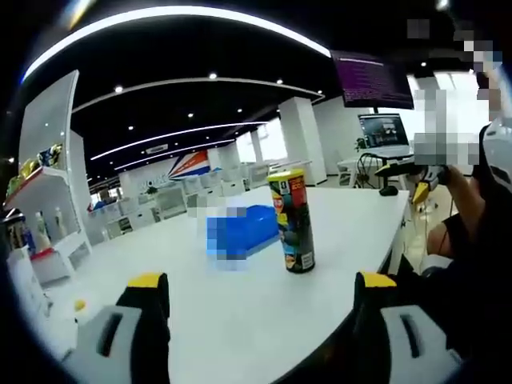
Q: Could you tell me the width of the chip can near (286, 184)?
A: 5.7 cm
Q: Give an estimate of the distance between the monitor near (374, 82) and the chip can near (286, 184).
A: 96.9 cm
